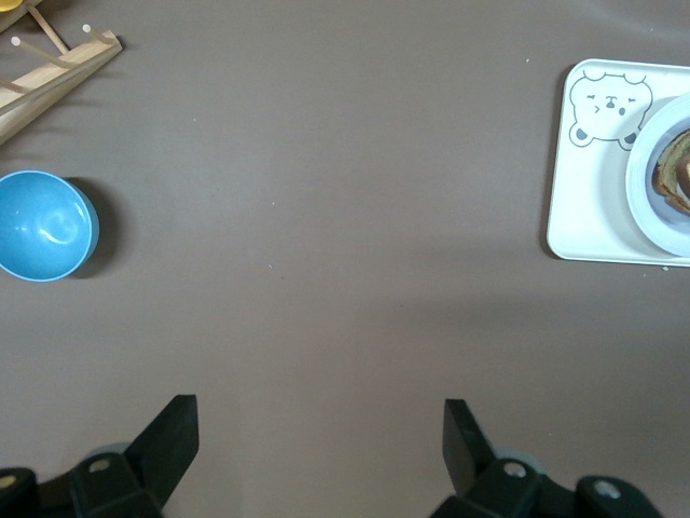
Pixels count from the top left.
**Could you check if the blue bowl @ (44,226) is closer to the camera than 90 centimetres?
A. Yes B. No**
A

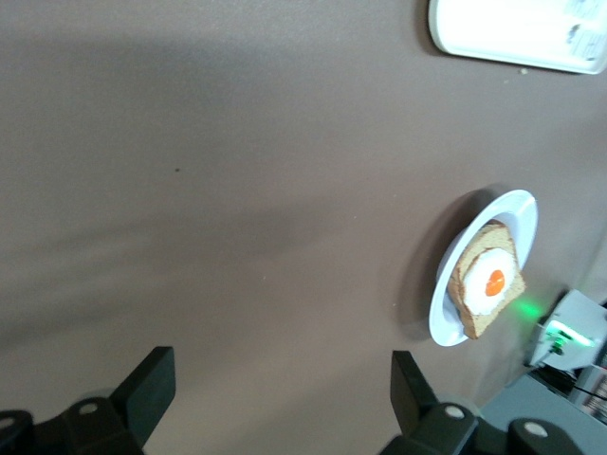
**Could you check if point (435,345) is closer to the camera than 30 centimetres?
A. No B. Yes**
A

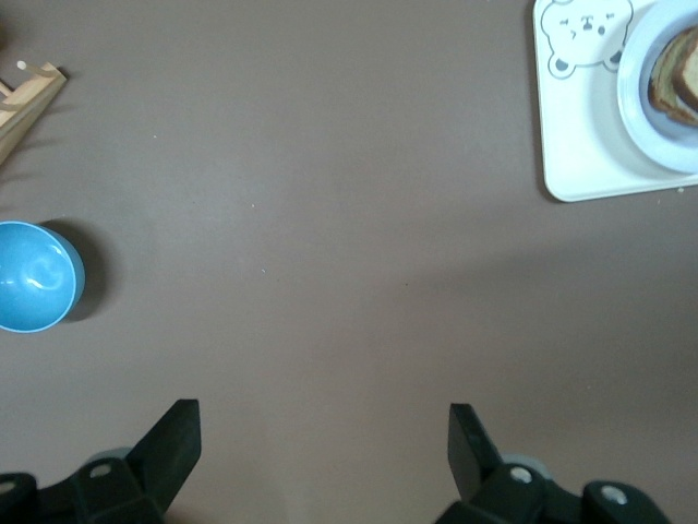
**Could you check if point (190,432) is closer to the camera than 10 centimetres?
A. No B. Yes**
A

